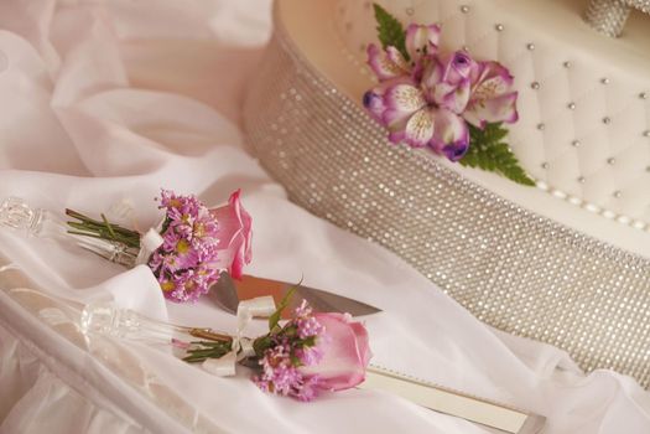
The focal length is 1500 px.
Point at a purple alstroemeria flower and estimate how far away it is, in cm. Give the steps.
Pixel: (427, 107)
Opposite edges: (383, 123), (469, 88)
Span in the image = sqrt((469 - 383)**2 + (123 - 88)**2) = 93 px
True span ~ 6.2 cm
Distance from the camera = focal length * true span / span in the image = 1500 * 6.2 / 93 = 100.0 cm
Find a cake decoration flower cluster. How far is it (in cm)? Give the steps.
Pixel: (300, 354)
Opposite edges: (178, 346), (369, 351)
Span in the image = sqrt((369 - 178)**2 + (351 - 346)**2) = 191 px
True span ~ 10.7 cm
Distance from the camera = focal length * true span / span in the image = 1500 * 10.7 / 191 = 84.0 cm
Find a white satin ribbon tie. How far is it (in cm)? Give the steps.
Pixel: (238, 339)
Opposite edges: (217, 375), (265, 295)
Span in the image = sqrt((265 - 217)**2 + (375 - 295)**2) = 93 px
True span ~ 5.3 cm
Distance from the camera = focal length * true span / span in the image = 1500 * 5.3 / 93 = 85.5 cm
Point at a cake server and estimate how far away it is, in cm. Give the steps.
Pixel: (277, 292)
Opposite edges: (212, 287), (380, 310)
Span in the image = sqrt((380 - 212)**2 + (310 - 287)**2) = 170 px
True span ~ 10.8 cm
Distance from the camera = focal length * true span / span in the image = 1500 * 10.8 / 170 = 95.3 cm
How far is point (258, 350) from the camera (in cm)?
85.1
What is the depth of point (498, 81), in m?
0.972
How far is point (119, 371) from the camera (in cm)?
80.9
